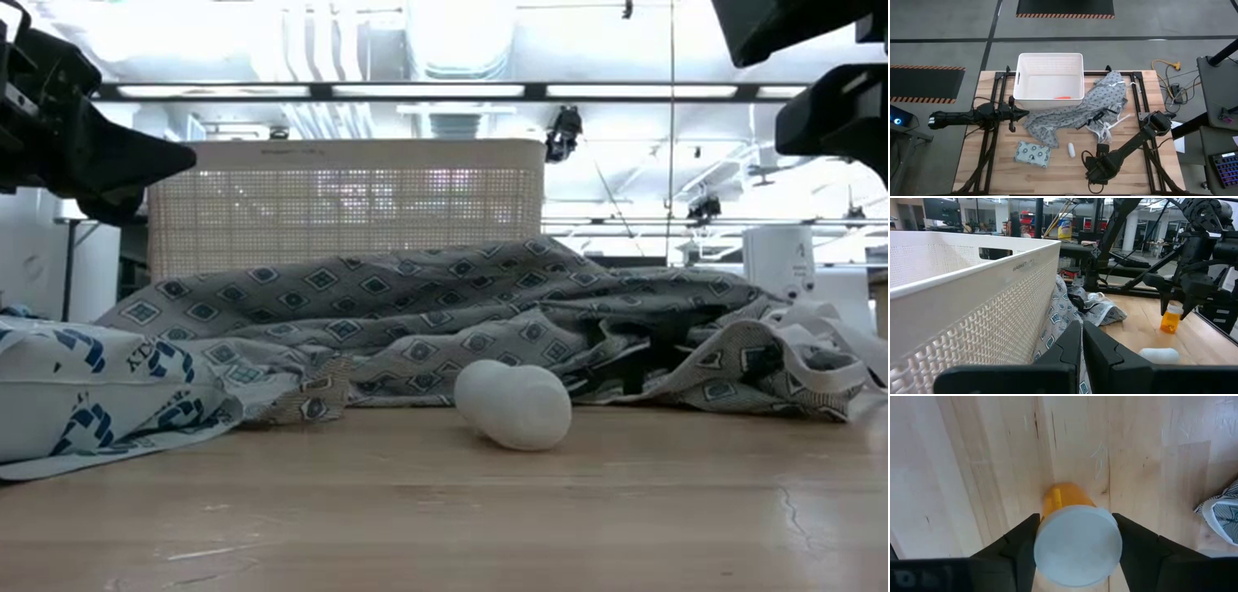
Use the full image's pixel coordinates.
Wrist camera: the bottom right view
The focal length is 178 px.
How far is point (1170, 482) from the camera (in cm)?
15.4
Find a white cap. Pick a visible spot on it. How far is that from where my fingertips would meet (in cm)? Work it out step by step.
Where the fingertips would meet: pixel (1080, 524), depth ≈ 10.9 cm
White cap: pixel (1078, 541), depth ≈ 8.5 cm
Ahead = object depth - fingertip depth = 8.5 - 10.9 = -2.4 cm
Right of the fingertips ≈ -0.4 cm
Down from the fingertips ≈ 0.4 cm
Straight-line distance = √(ahead² + right² + down²) = √((-2.4)² + (-0.4)² + 0.4²) = 2.5 cm
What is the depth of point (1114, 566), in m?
0.089
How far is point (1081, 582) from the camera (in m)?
0.090
